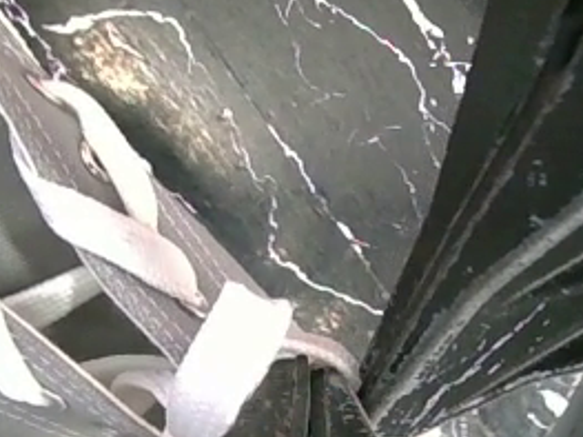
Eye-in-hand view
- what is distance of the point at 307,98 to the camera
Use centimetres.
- 26.5 cm
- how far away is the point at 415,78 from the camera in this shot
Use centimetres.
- 29.3 cm
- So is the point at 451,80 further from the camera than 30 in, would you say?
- no
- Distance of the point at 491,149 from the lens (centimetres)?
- 11.5 cm
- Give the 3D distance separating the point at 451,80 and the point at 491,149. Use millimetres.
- 194 mm
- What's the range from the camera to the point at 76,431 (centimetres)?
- 16.7 cm
